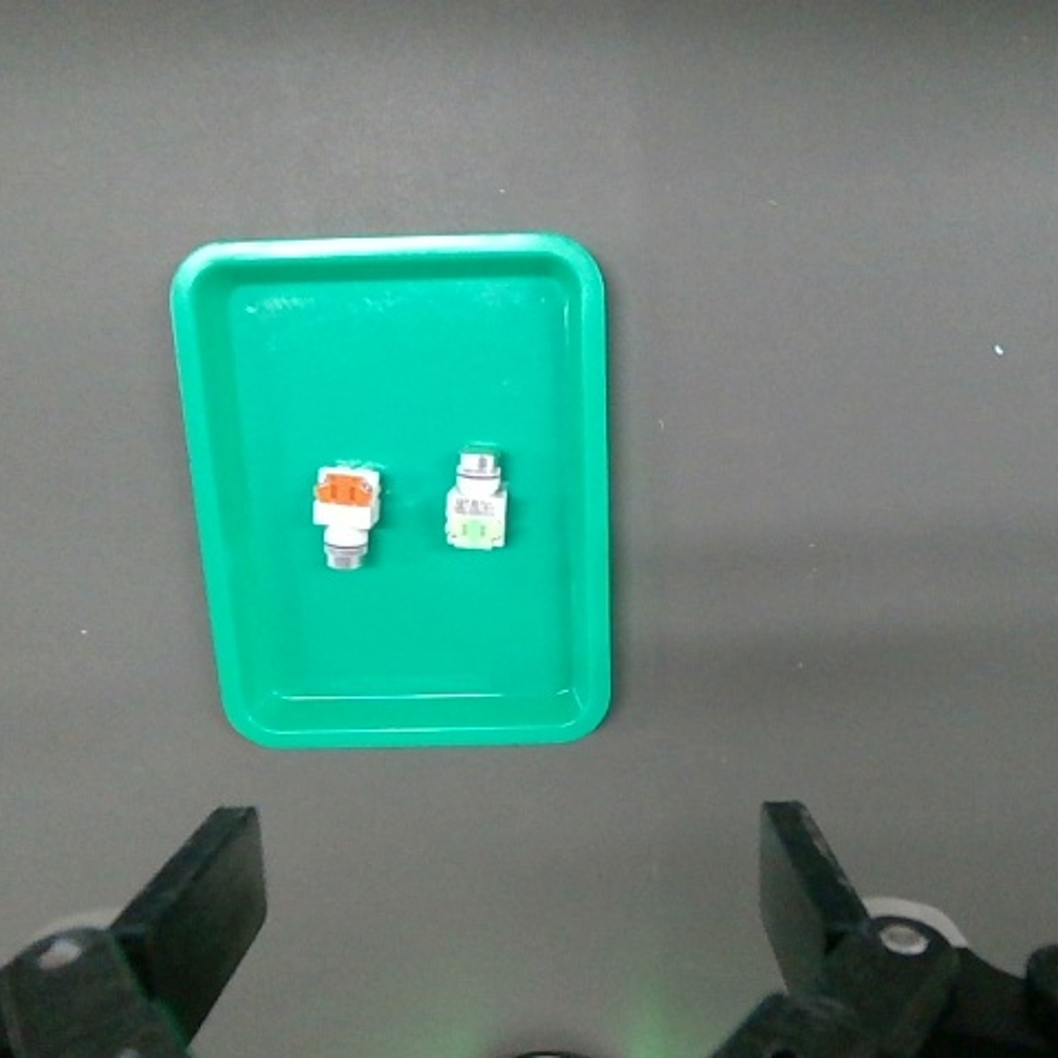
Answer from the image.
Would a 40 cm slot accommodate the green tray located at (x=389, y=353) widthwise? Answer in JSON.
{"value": true}
